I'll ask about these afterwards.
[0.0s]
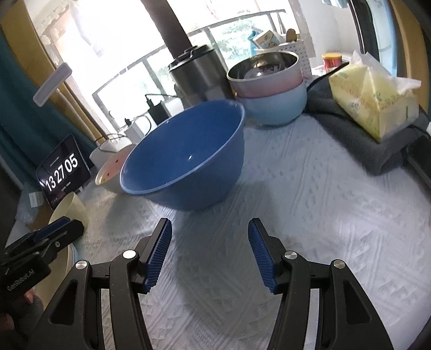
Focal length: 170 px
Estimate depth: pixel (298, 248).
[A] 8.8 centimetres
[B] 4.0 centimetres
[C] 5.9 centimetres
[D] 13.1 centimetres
D
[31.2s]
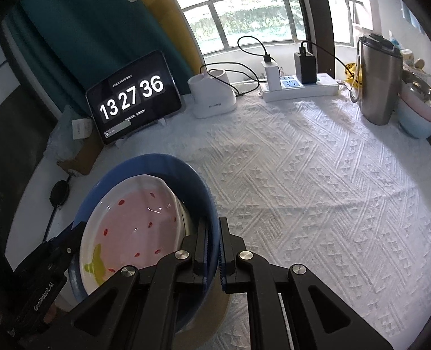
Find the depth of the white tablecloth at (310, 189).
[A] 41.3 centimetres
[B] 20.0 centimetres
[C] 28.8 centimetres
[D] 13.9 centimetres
B
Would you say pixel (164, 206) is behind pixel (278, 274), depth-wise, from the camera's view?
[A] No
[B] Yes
B
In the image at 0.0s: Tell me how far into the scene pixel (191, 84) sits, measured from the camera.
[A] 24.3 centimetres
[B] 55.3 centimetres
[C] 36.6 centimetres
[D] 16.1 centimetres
A
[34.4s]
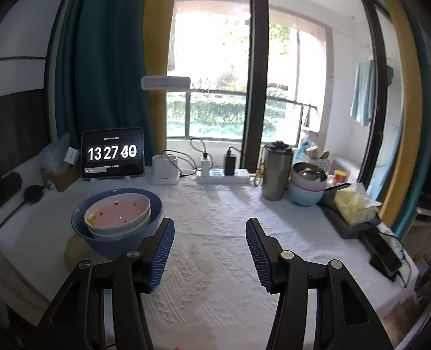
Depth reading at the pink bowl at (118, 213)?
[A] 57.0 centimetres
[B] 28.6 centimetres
B
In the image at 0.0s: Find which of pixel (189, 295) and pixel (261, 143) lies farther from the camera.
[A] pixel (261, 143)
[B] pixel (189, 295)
A
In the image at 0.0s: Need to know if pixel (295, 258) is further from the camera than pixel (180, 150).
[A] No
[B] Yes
A
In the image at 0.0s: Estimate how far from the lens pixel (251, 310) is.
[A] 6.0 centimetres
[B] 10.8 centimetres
B
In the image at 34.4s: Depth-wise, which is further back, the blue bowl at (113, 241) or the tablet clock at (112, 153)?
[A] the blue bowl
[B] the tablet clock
B
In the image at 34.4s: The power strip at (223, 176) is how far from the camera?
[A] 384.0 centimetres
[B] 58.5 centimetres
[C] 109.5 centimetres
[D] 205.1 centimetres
B
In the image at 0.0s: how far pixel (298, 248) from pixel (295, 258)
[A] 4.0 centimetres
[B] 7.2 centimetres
B
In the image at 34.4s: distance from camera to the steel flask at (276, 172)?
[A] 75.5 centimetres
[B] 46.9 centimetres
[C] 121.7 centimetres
B
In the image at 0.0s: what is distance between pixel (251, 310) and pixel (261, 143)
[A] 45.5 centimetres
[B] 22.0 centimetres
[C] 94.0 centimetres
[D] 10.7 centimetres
B
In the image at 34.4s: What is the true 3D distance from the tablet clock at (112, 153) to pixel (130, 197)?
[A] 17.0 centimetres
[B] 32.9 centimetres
B
